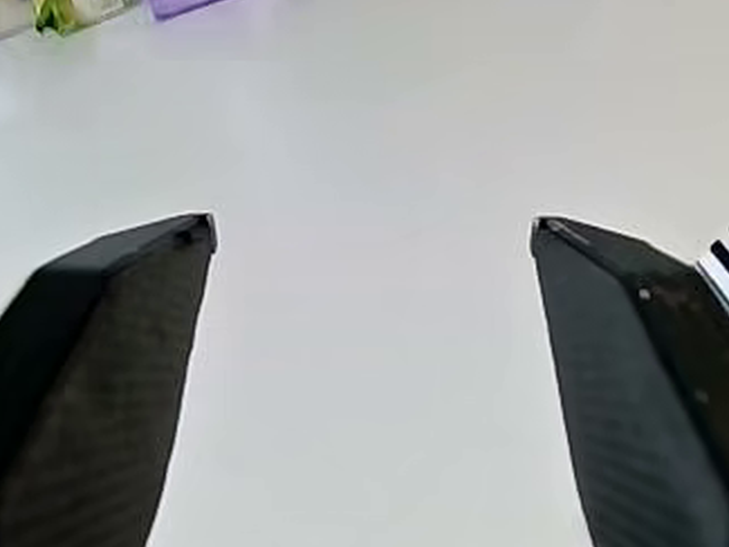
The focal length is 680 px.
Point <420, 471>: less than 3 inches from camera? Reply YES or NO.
NO
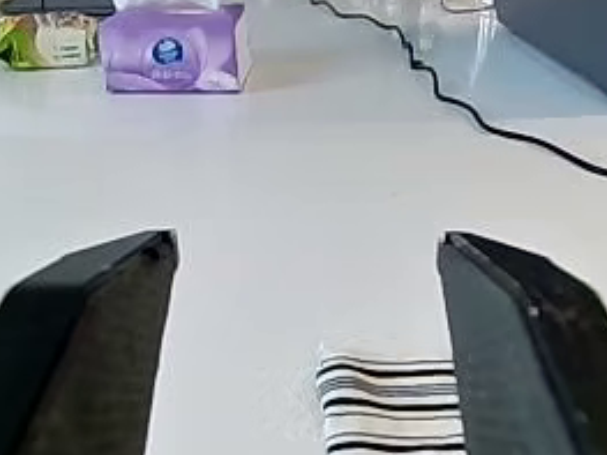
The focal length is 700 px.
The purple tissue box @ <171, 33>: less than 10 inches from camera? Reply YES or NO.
NO
